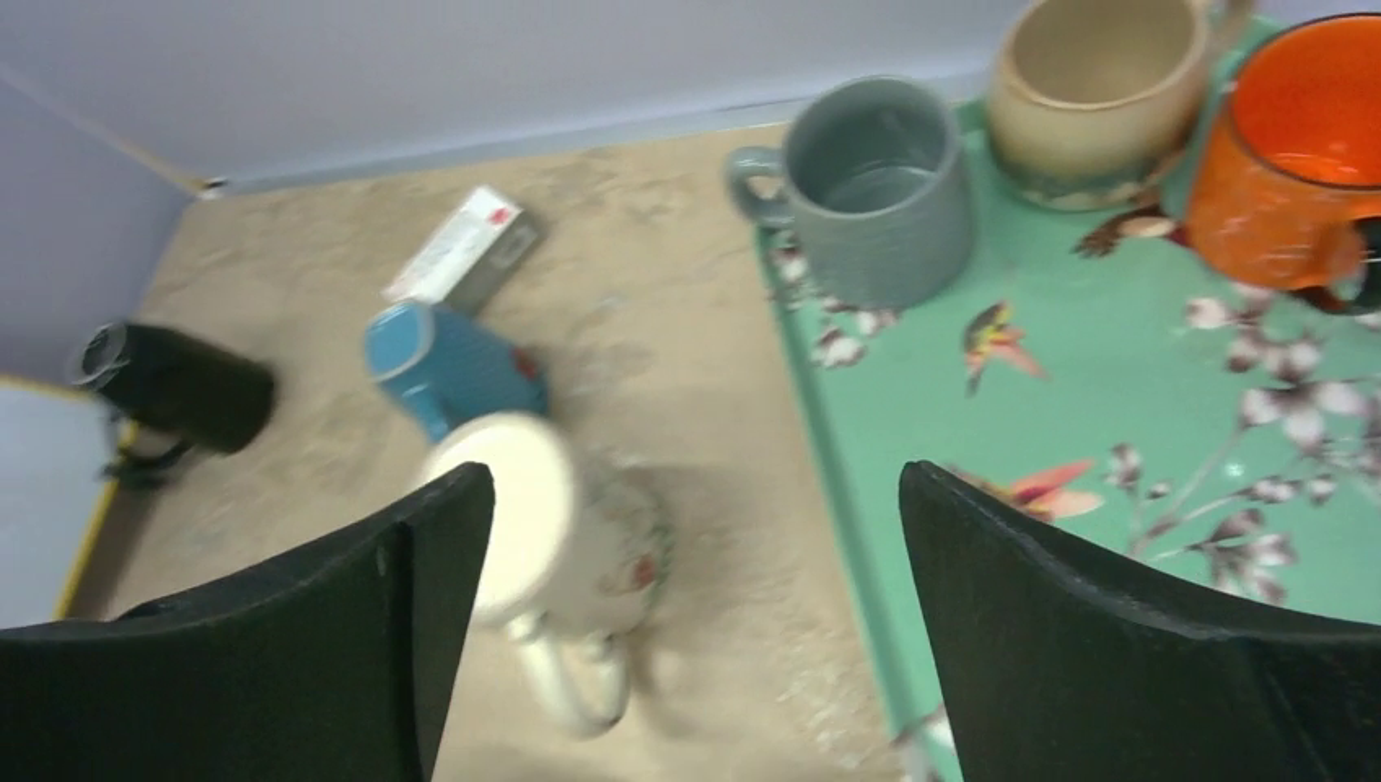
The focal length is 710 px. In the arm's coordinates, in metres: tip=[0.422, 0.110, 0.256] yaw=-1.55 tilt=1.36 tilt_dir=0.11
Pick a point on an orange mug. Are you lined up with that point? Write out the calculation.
Orange mug: at (1282, 219)
Spot straight below the gripper: (877, 626)
Offset right in the picture ≈ 0.194 m
Offset up in the picture ≈ 0.147 m
Picture right, in the arm's axes = (cos(yaw), sin(yaw)) = (cos(-1.55), sin(-1.55)) = (0.021, -1.000)
Picture up, in the arm's axes = (-sin(yaw), cos(yaw)) = (1.000, 0.021)
Move = offset right · picture right + offset up · picture up = 0.194 · (0.021, -1.000) + 0.147 · (1.000, 0.021) = (0.151, -0.191) m
Target = tip + move = (0.422, 0.110) + (0.151, -0.191) = (0.573, -0.081) m
Length of the move = √(0.151² + (-0.191)²) = 0.243 m
Lined up (within 0.02 m)? 0.243 ≥ 0.02, so no
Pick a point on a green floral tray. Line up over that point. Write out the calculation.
Green floral tray: at (1134, 391)
Spot straight below the gripper: (877, 626)
Offset right in the picture ≈ 0.135 m
Offset up in the picture ≈ 0.105 m
Picture right, in the arm's axes = (cos(yaw), sin(yaw)) = (cos(-1.55), sin(-1.55)) = (0.021, -1.000)
Picture up, in the arm's axes = (-sin(yaw), cos(yaw)) = (1.000, 0.021)
Move = offset right · picture right + offset up · picture up = 0.135 · (0.021, -1.000) + 0.105 · (1.000, 0.021) = (0.108, -0.133) m
Target = tip + move = (0.422, 0.110) + (0.108, -0.133) = (0.530, -0.023) m
Length of the move = √(0.108² + (-0.133)²) = 0.171 m
Lined up before moving (within 0.02 m)? 0.171 ≥ 0.02, so no
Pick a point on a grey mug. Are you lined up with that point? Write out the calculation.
Grey mug: at (894, 220)
Spot straight below the gripper: (877, 626)
Offset right in the picture ≈ 0.039 m
Offset up in the picture ≈ 0.175 m
Picture right, in the arm's axes = (cos(yaw), sin(yaw)) = (cos(-1.55), sin(-1.55)) = (0.021, -1.000)
Picture up, in the arm's axes = (-sin(yaw), cos(yaw)) = (1.000, 0.021)
Move = offset right · picture right + offset up · picture up = 0.039 · (0.021, -1.000) + 0.175 · (1.000, 0.021) = (0.176, -0.035) m
Target = tip + move = (0.422, 0.110) + (0.176, -0.035) = (0.598, 0.075) m
Length of the move = √(0.176² + (-0.035)²) = 0.179 m
Lined up (within 0.02 m)? 0.179 ≥ 0.02, so no
